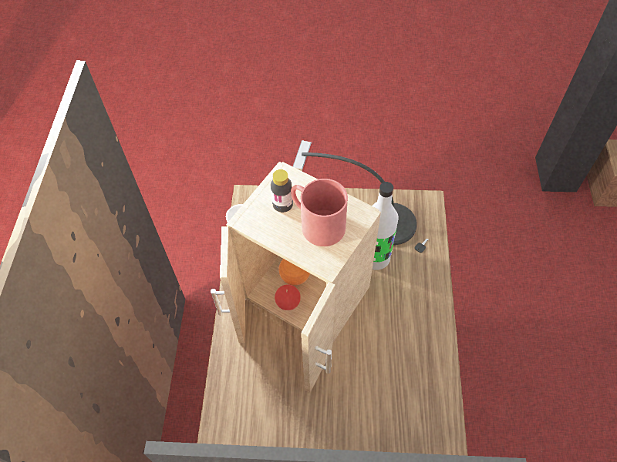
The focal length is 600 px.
nearer of the bottle seen at (281, 191) and the surface at (453, 275): bottle seen at (281, 191)
Euclidean the bottle seen at (281, 191)–the mug seen at (322, 204) (feet): 0.3
the surface at (389, 247) / the surface at (274, 227) distance (feet): 1.2
the mug seen at (322, 204) distance from viewpoint (feet): 4.0
Distance (the surface at (564, 130), the surface at (239, 282)) (feet): 5.3
